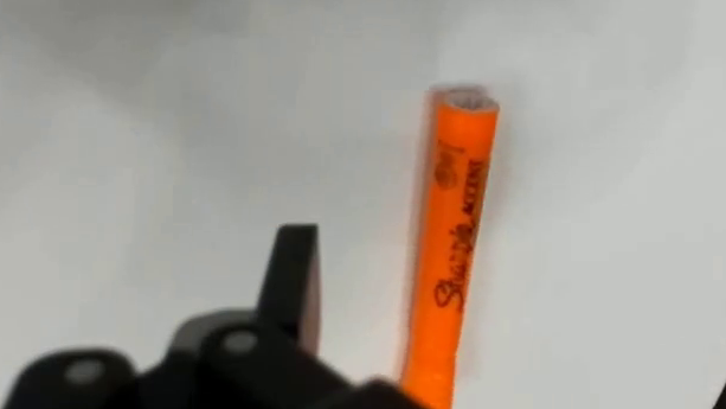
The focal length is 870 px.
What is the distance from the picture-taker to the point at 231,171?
259 mm

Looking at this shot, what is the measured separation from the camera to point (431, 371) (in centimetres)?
29.1

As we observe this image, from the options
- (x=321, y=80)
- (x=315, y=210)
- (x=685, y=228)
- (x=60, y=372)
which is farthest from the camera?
(x=685, y=228)

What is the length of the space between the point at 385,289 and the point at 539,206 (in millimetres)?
58

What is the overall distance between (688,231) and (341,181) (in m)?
0.126

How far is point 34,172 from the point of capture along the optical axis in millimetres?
248

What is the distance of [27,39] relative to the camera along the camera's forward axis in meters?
0.230

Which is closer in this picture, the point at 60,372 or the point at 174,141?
the point at 60,372

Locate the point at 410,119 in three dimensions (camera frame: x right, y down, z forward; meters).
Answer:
(0.014, -0.026, 0.261)

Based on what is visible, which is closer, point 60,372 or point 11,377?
point 60,372

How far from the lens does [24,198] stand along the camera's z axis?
0.251 m

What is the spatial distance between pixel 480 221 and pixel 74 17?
138 mm

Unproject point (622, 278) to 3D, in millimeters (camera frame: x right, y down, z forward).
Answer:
(92, 26, 306)

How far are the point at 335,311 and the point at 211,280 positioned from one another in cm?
4.2

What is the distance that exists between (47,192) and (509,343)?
162 millimetres

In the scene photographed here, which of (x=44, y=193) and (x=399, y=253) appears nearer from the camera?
(x=44, y=193)

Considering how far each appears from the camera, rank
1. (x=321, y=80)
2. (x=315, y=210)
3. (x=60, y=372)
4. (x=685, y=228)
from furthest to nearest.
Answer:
(x=685, y=228), (x=315, y=210), (x=321, y=80), (x=60, y=372)

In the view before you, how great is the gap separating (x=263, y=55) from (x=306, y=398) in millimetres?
157

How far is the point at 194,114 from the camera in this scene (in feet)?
0.815

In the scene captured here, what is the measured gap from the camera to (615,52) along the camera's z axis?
26.2 centimetres

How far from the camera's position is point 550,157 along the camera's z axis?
0.906ft

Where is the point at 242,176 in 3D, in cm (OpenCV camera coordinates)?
(-3.6, -0.9, 26.0)

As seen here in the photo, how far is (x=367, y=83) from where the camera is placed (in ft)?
0.830
